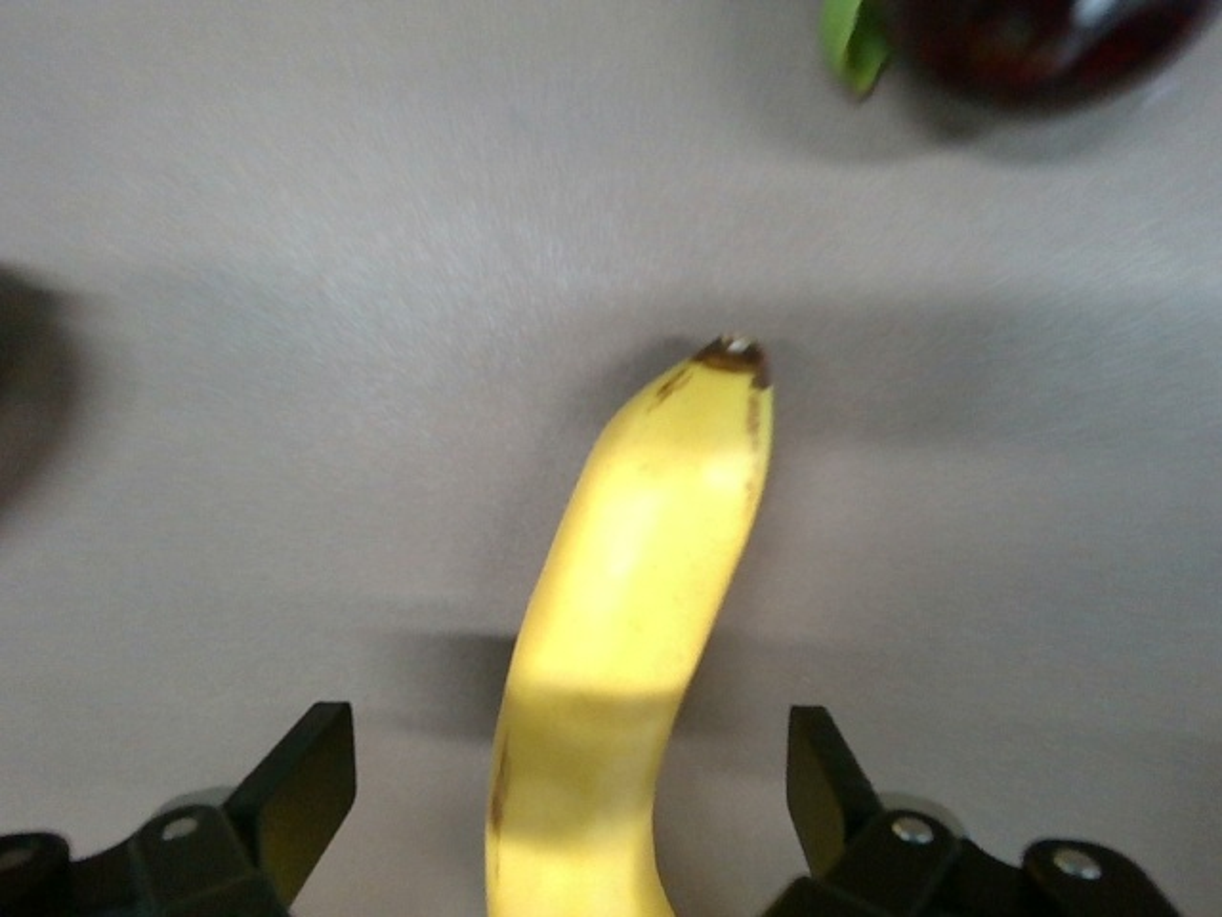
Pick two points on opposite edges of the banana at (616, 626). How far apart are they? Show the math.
True size ≈ 3.5 cm
Opposite edges: (528, 607), (703, 645)
Size in pixels = √((703 − 528)² + (645 − 607)²) = 179 px
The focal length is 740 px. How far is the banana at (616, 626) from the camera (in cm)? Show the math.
Distance from the camera = focal length × true size ÷ size in pixels = 740 × 3.5 ÷ 179 = 14.5 cm
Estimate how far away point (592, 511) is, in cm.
13.6
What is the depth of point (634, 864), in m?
0.15
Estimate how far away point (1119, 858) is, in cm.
9.6
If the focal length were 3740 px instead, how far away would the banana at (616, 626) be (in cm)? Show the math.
Distance from the camera = focal length × true size ÷ size in pixels = 3740 × 3.5 ÷ 179 = 73.1 cm
